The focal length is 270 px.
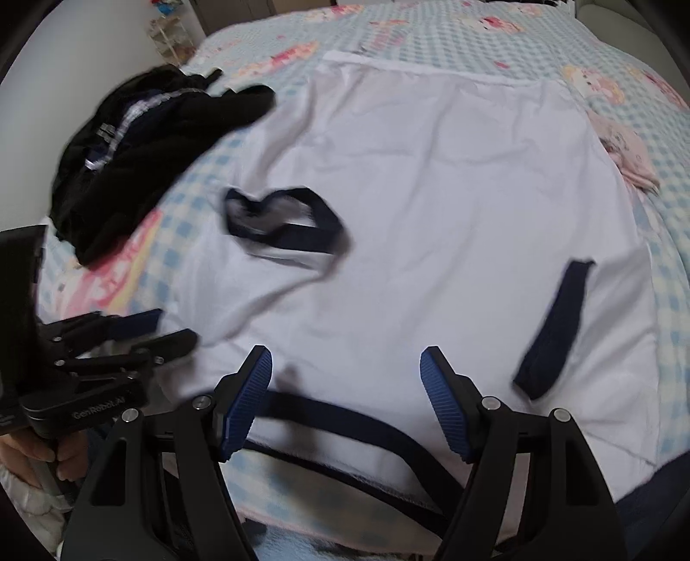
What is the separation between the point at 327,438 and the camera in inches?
4.64

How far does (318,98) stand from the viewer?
0.27 metres

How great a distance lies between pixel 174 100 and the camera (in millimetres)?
220

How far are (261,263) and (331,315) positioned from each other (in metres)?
0.06

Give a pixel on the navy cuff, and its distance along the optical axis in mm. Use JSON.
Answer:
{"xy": [284, 224], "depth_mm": 168}

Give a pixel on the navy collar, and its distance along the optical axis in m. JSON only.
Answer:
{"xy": [345, 427], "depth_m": 0.118}

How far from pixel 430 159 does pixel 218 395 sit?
8.09 inches

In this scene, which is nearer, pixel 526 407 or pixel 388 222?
pixel 526 407

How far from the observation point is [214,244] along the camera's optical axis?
0.608 feet

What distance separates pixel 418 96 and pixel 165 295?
0.32 m

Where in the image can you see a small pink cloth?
(625, 151)

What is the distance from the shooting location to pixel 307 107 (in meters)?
0.25

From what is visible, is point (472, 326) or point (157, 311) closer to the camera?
point (472, 326)

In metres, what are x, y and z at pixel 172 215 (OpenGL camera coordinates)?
(-0.168, 0.064, -0.215)

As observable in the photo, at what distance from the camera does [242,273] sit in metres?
0.17

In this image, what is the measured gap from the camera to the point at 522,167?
0.533 feet

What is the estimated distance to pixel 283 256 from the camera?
167 mm

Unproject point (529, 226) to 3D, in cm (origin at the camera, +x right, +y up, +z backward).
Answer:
(12.1, 3.6, -13.9)

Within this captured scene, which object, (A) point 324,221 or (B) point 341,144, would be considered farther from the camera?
(B) point 341,144

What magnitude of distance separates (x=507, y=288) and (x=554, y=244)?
0.05 metres

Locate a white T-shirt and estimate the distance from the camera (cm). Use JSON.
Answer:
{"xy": [431, 194], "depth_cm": 16.9}
